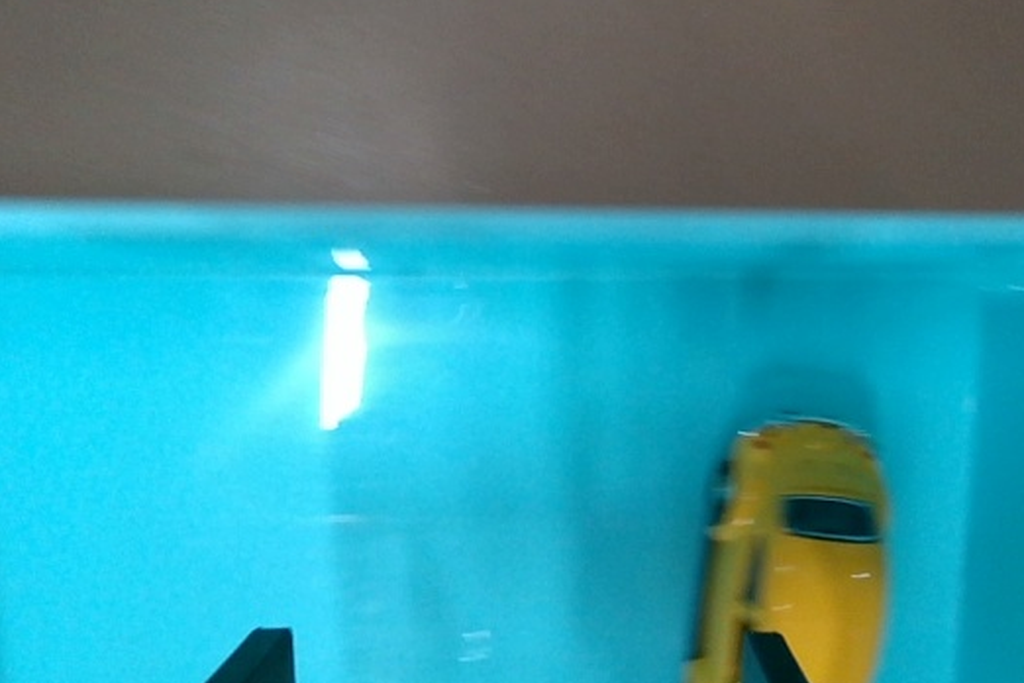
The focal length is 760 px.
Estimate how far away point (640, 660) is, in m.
0.227
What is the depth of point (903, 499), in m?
0.225
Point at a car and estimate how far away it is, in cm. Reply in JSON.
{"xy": [799, 589], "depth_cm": 19.0}
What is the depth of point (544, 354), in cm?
21.1
